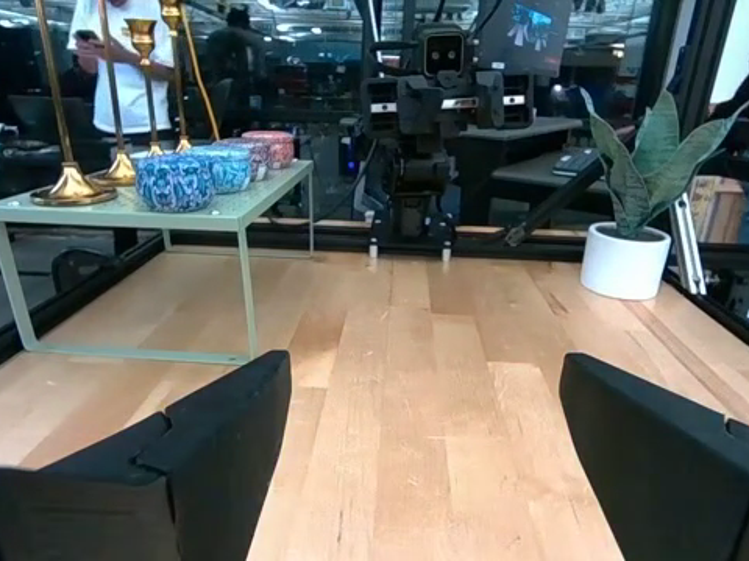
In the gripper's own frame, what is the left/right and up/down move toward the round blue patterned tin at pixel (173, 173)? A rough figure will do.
left by 0.17 m / up by 0.00 m
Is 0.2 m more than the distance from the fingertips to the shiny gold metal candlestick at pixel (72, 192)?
no
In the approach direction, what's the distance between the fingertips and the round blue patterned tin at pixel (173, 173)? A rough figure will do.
0.31 m
